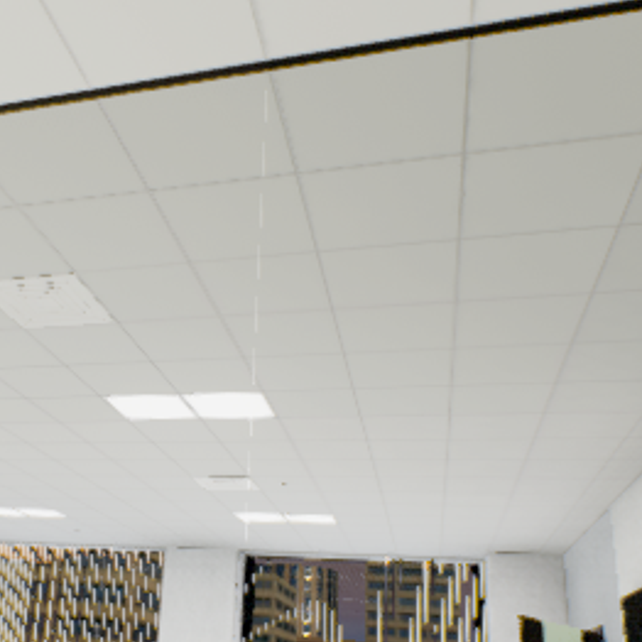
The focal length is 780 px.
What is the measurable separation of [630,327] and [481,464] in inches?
91.1

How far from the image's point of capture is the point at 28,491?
23.5 ft

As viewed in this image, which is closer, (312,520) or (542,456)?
(542,456)

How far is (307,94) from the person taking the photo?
228 cm

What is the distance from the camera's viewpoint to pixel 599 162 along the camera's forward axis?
262cm

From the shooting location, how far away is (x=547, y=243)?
3044 mm

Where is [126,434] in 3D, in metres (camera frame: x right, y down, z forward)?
(-1.38, 0.81, 5.32)

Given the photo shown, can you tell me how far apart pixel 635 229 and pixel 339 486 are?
13.2 ft

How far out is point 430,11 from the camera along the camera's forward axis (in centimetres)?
204

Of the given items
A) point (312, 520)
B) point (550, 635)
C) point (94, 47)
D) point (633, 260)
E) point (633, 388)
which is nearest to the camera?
point (94, 47)

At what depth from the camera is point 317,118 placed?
237cm

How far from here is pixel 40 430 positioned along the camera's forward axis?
5.25 m

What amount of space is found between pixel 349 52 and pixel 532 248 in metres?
1.22

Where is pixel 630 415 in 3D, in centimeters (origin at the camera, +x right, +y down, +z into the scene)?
(164, 55, 475)

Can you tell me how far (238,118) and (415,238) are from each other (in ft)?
2.96

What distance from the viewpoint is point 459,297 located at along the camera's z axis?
3.42 meters

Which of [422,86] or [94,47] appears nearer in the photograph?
[94,47]

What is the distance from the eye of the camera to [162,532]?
9059mm

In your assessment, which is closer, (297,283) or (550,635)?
(297,283)

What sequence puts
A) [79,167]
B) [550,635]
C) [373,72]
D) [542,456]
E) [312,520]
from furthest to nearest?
[550,635]
[312,520]
[542,456]
[79,167]
[373,72]

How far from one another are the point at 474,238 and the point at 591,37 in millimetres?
936

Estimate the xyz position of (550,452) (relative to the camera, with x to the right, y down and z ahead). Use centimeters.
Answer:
(142, 88, 546)

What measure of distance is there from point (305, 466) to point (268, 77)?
13.7 ft
